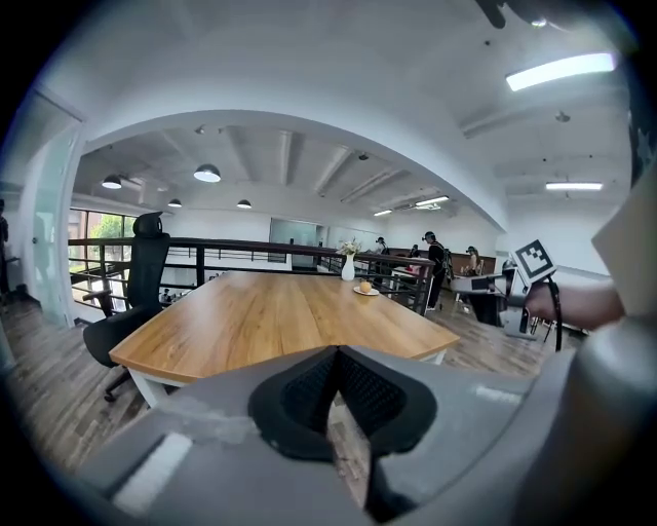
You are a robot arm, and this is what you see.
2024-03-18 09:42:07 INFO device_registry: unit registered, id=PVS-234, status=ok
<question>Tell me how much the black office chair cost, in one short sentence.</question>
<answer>I can't tell the chair's price from the photo.</answer>
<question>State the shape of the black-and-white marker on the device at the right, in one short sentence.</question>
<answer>The marker is square.</answer>
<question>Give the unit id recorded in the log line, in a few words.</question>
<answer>PVS-234</answer>
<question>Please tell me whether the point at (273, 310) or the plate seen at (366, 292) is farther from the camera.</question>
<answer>The plate seen at (366, 292) lies farther out.</answer>
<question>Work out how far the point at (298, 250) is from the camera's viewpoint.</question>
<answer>Approximately 1.29 m.</answer>
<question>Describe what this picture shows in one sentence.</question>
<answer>A wide-angle view from a gripper shows a wooden-topped table with a vase of flowers and a plate of food, beside a black office chair and a dark railing in a bright open office with people in the background.</answer>
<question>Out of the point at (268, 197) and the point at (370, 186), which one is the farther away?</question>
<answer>The point at (268, 197) is further.</answer>
